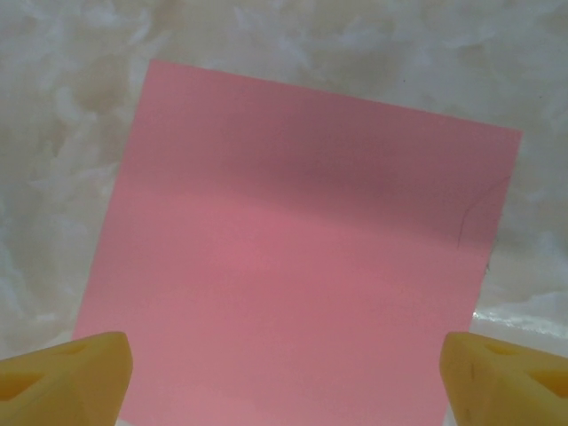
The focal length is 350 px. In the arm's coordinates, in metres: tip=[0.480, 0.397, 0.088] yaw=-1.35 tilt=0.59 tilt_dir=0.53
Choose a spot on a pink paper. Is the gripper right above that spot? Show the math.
Pink paper: at (296, 237)
Spot straight below the gripper: (315, 309)
Gap right in the image ~ -0.009 m
Gap up in the image ~ 0.034 m
Image right, in the arm's axes = (cos(yaw), sin(yaw)) = (cos(-1.35), sin(-1.35)) = (0.219, -0.976)
Image up, in the arm's axes = (-sin(yaw), cos(yaw)) = (0.976, 0.219)
Move = gap right * image right + gap up * image up = -0.009 * (0.219, -0.976) + 0.034 * (0.976, 0.219) = (0.031, 0.016) m
New position = tip + move = (0.480, 0.397) + (0.031, 0.016) = (0.511, 0.413) m
Distance to move = sqrt(0.031**2 + 0.016**2) = 0.035 m
Lined up (within 0.02 m)? 0.035 >= 0.02, so no
